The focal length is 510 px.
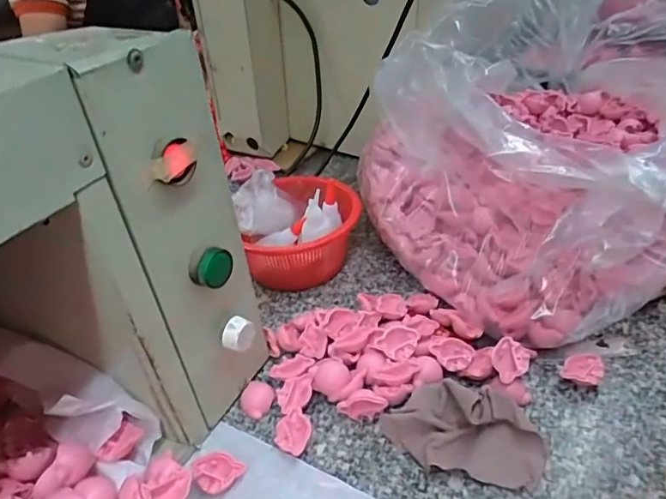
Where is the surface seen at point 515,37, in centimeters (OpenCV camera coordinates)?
(25.8, -30.1, 71.7)

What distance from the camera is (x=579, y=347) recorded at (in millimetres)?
443

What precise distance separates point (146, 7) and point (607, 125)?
109.3 cm

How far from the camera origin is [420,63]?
1.654 ft

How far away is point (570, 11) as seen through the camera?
0.710 metres

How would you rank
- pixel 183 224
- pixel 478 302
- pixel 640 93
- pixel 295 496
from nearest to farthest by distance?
pixel 183 224 < pixel 295 496 < pixel 478 302 < pixel 640 93

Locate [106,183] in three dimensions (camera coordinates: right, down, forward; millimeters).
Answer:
(-119, -35, 271)

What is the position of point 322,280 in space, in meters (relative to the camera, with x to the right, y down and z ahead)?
(-0.011, 0.033, 0.540)

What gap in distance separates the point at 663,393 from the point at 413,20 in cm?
46.6

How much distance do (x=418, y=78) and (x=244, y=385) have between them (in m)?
0.333

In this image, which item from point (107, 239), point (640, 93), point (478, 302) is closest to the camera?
point (107, 239)

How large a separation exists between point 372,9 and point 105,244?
1.645ft

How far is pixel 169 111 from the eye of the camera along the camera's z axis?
296 mm

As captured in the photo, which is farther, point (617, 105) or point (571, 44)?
point (571, 44)

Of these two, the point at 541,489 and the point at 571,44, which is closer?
the point at 541,489

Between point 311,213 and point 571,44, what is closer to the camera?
point 311,213

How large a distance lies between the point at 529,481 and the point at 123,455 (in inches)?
11.10

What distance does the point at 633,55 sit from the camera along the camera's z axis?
2.147 feet

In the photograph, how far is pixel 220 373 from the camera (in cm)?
42.5

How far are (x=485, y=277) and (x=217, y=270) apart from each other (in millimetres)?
254

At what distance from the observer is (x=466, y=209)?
20.25 inches

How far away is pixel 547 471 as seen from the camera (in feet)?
1.171

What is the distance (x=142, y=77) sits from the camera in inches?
10.66
